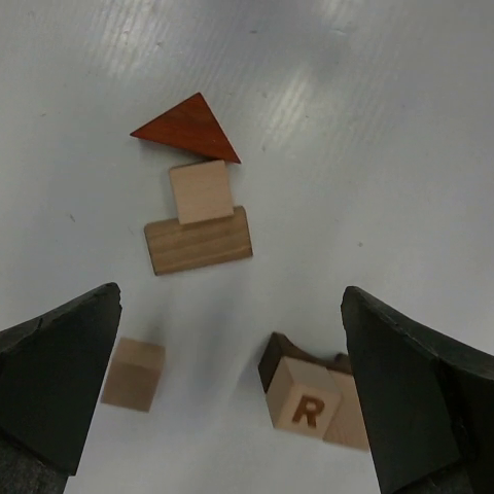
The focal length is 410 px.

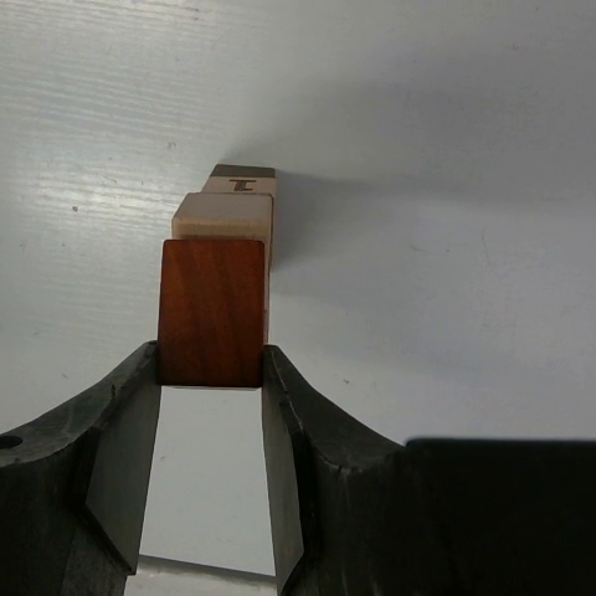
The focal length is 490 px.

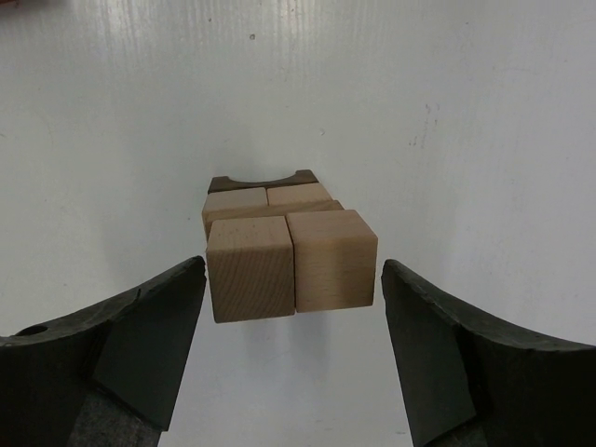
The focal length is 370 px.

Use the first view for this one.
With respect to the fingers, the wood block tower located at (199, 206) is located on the left.
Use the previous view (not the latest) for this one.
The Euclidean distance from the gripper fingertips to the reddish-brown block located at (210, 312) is 1.7 cm.
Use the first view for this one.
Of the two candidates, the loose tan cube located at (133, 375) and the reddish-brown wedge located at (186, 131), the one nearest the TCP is the reddish-brown wedge.
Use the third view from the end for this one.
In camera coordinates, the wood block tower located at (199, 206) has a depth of 21.4 cm.
